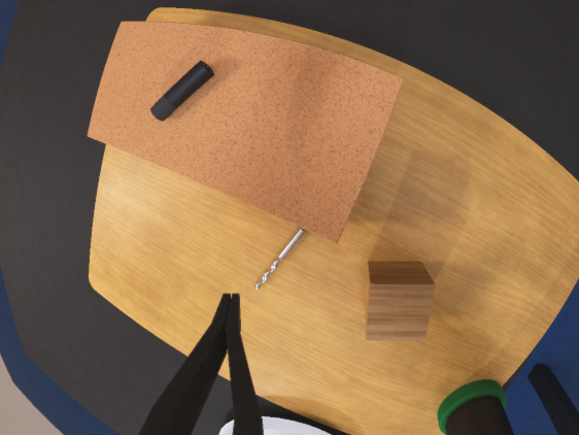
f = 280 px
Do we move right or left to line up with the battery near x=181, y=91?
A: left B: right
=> A: left
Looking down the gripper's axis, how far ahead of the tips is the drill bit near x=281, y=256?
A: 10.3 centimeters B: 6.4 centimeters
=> A: 10.3 centimeters
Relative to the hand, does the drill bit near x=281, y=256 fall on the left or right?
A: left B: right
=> B: right
